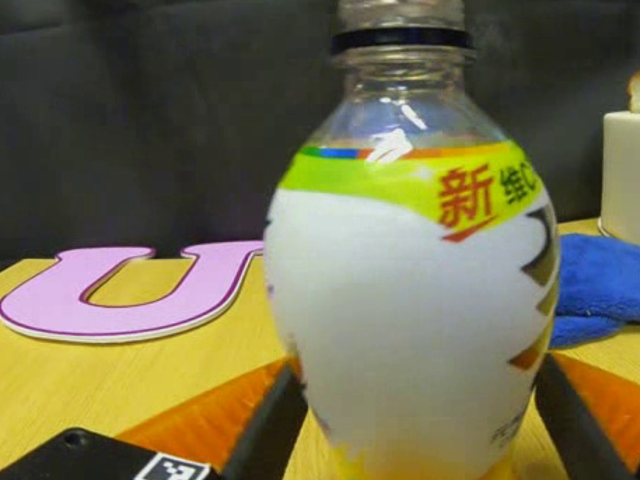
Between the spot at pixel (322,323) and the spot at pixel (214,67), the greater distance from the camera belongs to the spot at pixel (214,67).
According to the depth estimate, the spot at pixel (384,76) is 9.0 centimetres from the camera.
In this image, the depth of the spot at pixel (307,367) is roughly 10.4 centimetres.
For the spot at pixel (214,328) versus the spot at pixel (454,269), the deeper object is the spot at pixel (214,328).
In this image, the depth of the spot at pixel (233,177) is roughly 56.4 centimetres.
